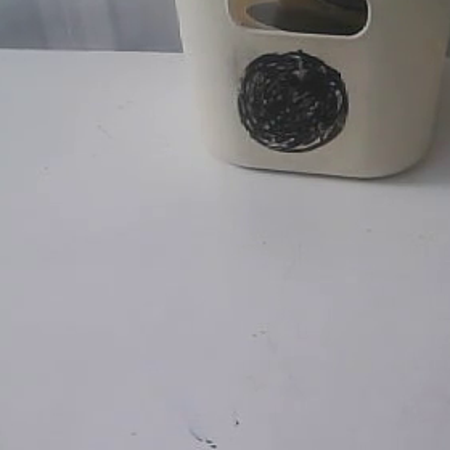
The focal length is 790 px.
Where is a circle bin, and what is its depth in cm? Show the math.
Location: (317, 79)
Edges: (195, 81), (439, 81)
Size in pixels = 439 - 195 = 244 px
Real size ≈ 14.7 cm
Depth = focal length · real size / size in pixels = 790 · 14.7 / 244 = 47.6 cm
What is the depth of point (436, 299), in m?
0.41
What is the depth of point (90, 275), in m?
0.42
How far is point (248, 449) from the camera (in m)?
0.32
